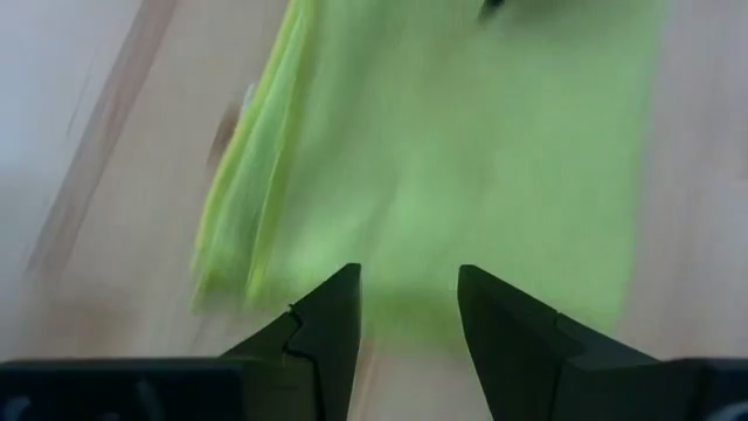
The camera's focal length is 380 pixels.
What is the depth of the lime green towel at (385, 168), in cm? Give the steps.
True size ≈ 17.1 cm
Edges: (220, 168), (638, 168)
Apparent size = 638 - 220 = 418 px
Distance = focal length × true size / apparent size = 380 × 17.1 / 418 = 15.5 cm
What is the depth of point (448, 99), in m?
0.154
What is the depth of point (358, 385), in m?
0.136
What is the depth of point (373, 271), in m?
0.139
